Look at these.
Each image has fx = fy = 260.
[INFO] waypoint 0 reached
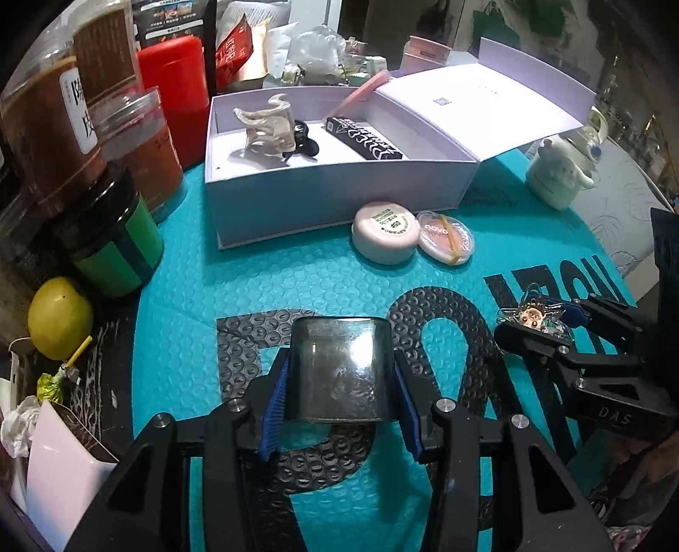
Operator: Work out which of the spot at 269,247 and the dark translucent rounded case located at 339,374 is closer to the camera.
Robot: the dark translucent rounded case located at 339,374
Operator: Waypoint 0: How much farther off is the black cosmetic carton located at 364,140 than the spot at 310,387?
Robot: about 15.8 cm
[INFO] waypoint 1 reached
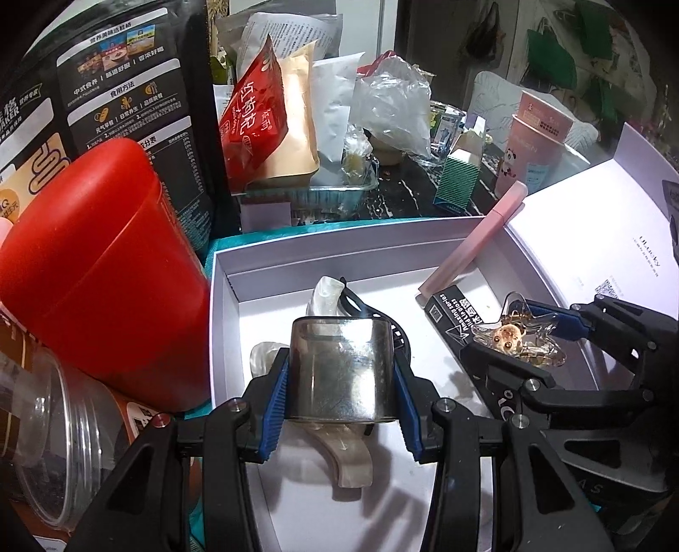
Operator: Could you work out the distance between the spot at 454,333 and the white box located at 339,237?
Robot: about 10.3 cm
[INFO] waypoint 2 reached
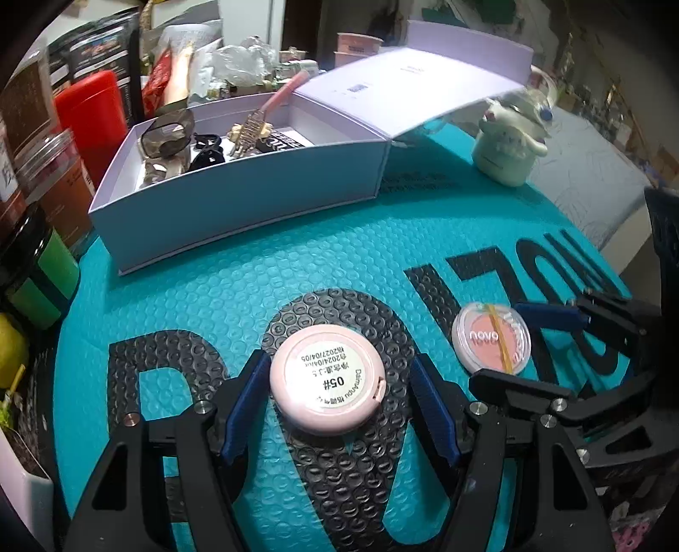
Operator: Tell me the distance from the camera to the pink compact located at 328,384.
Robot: about 9.8 cm
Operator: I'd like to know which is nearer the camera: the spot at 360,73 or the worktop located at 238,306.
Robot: the worktop located at 238,306
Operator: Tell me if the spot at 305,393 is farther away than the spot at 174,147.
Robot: nope
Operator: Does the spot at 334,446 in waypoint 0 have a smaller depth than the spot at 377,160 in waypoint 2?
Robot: yep
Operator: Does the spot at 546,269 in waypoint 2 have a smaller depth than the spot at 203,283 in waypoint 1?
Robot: nope
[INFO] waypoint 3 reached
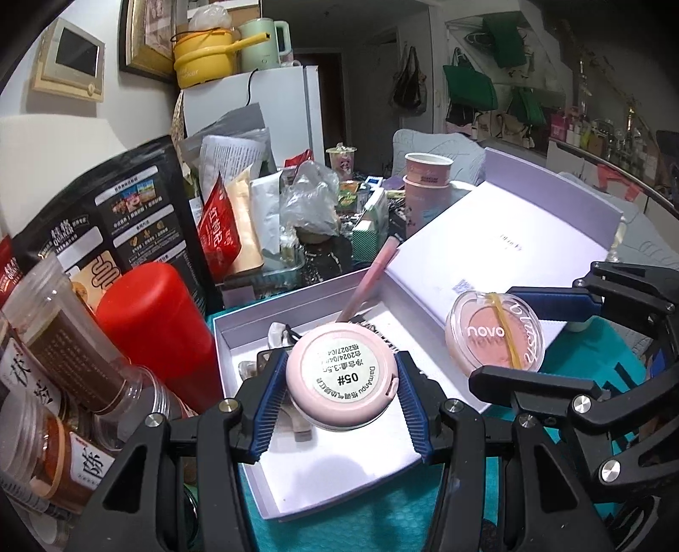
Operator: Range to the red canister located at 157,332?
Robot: about 17.2 cm
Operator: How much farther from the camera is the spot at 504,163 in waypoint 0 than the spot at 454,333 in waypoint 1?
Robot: 19.1 cm
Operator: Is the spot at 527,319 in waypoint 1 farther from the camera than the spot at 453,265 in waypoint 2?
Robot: nope
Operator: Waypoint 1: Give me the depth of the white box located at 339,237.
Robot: about 16.9 cm
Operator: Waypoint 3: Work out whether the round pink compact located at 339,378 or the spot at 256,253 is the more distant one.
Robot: the spot at 256,253
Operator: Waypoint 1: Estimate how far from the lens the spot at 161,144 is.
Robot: about 12.8 cm
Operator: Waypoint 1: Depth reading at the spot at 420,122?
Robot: about 22.9 cm
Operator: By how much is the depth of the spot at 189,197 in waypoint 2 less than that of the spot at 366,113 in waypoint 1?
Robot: 7.9 cm
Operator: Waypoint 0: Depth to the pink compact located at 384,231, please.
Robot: about 17.2 cm
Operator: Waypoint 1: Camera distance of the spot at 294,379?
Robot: about 9.7 cm
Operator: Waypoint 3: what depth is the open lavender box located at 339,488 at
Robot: about 18.0 cm
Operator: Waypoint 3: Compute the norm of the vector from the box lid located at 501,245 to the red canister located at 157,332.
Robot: about 36.3 cm
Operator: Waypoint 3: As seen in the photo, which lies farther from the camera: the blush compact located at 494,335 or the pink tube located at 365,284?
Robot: the pink tube
